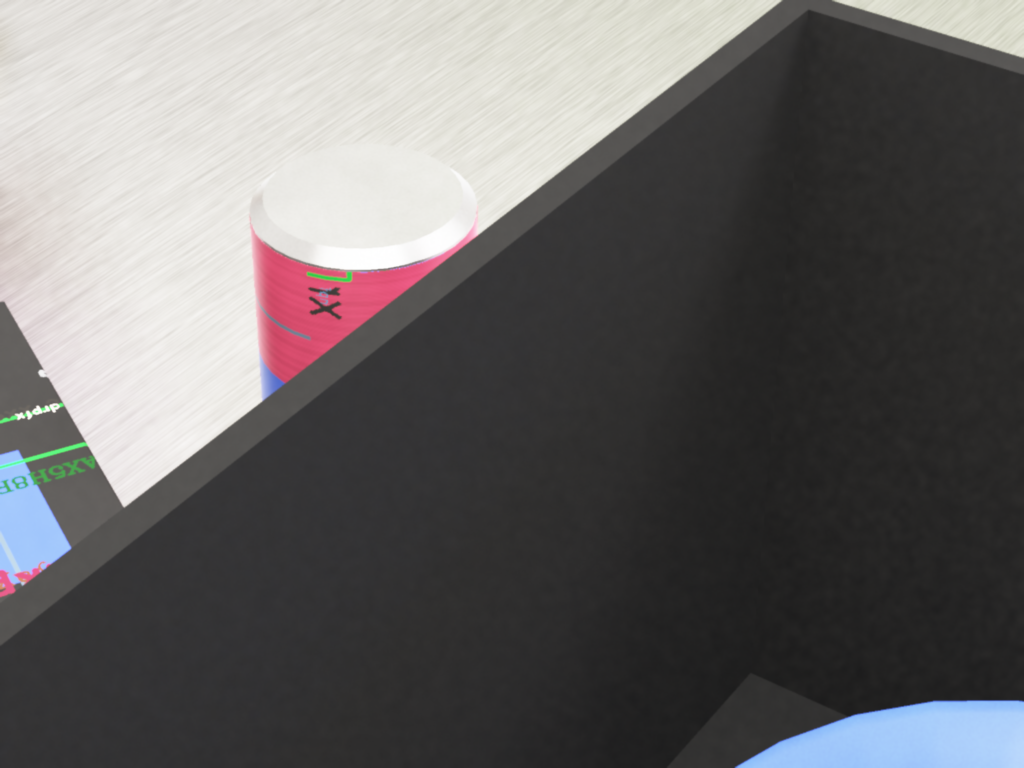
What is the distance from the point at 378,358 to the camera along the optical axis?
471 millimetres

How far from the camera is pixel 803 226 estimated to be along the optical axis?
0.618 metres

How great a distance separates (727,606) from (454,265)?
21.6cm

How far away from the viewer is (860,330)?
62.5 cm

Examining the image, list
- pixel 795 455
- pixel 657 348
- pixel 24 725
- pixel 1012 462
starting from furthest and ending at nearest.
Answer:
pixel 795 455 → pixel 1012 462 → pixel 657 348 → pixel 24 725

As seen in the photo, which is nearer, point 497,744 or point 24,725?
point 24,725

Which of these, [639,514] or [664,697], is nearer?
[639,514]

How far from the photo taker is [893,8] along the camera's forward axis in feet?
3.479

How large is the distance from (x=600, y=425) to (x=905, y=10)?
54.3 cm

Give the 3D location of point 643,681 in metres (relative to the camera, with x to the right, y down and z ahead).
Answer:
(0.035, 0.079, 0.644)

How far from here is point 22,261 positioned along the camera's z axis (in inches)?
35.18

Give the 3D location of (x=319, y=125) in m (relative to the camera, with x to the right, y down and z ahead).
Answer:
(-0.077, -0.104, 0.975)

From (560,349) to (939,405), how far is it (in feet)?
0.433

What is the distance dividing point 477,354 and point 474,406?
13 millimetres

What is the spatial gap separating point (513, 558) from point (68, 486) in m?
0.198

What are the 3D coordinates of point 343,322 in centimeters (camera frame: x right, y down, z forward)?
(-4.8, -1.7, 68.8)

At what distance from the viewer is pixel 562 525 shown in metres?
0.568

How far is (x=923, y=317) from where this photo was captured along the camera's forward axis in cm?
61.1

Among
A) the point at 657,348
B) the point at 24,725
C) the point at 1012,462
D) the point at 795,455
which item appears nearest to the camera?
the point at 24,725

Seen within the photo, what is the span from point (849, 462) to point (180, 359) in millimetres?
285

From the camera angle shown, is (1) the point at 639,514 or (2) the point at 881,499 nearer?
(1) the point at 639,514

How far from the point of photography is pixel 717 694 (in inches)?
27.37

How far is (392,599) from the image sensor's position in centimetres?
51.0
